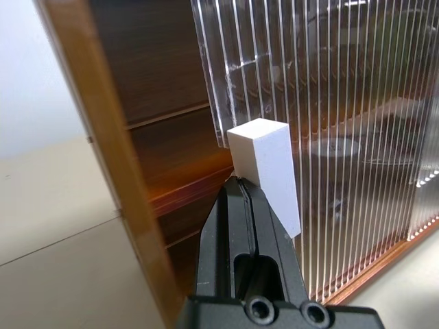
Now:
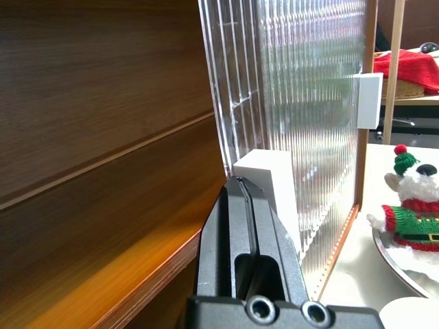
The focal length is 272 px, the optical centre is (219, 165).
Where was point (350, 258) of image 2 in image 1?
out of view
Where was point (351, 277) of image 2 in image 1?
out of view
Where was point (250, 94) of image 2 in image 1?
moved
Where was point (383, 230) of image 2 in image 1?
out of view
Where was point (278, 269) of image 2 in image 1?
on the gripper
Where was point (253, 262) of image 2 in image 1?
on the gripper
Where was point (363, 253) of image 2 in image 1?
out of view
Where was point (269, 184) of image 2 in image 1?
moved
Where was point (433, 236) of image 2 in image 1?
out of view
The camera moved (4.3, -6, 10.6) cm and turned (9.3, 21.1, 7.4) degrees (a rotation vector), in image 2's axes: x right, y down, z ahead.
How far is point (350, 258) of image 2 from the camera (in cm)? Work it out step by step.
In image 1: out of view, so can't triangulate
Depth by eye ≈ 33.3 cm
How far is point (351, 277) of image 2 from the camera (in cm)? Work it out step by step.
In image 1: out of view, so can't triangulate
Depth by eye ≈ 30.8 cm
